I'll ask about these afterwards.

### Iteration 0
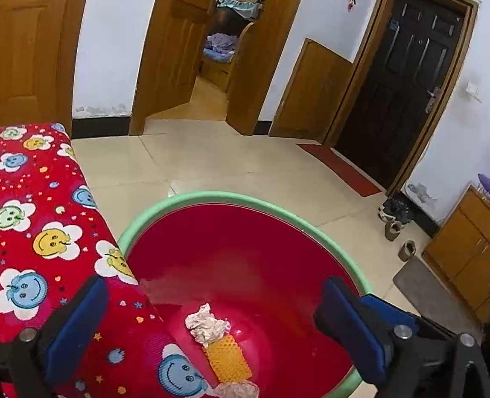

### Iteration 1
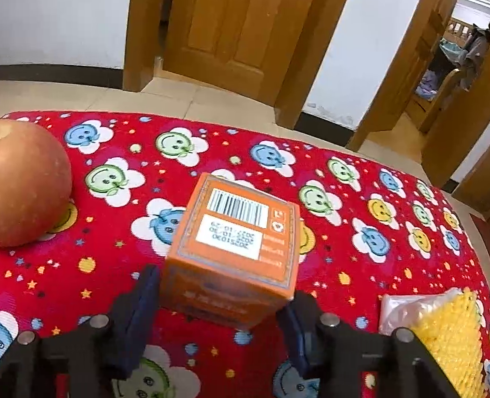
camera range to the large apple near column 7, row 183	3.1 inches.
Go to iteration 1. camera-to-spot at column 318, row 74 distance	47.0 inches.
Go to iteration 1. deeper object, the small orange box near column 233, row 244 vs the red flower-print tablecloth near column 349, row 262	The red flower-print tablecloth.
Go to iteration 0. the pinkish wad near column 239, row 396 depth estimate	11.3 inches.
